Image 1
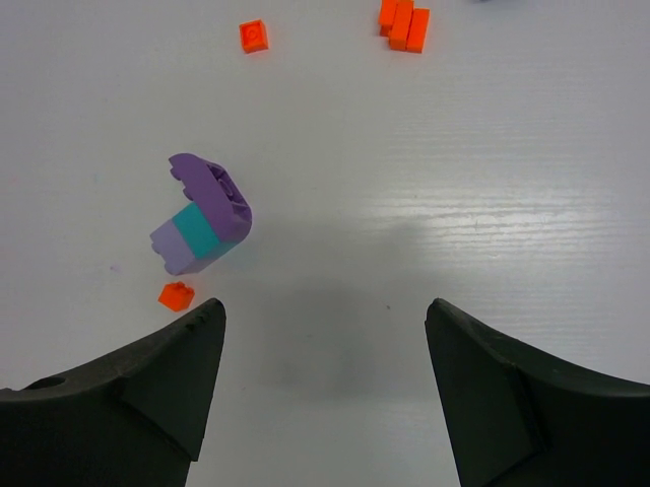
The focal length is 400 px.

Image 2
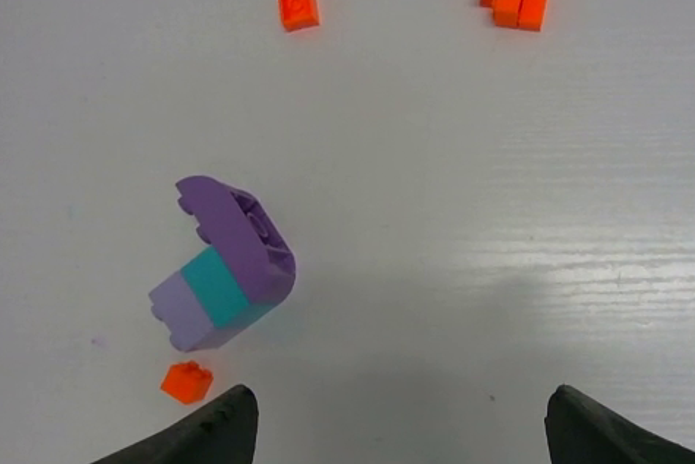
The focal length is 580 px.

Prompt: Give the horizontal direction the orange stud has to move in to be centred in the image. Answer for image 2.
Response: right

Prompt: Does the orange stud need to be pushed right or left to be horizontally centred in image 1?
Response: right

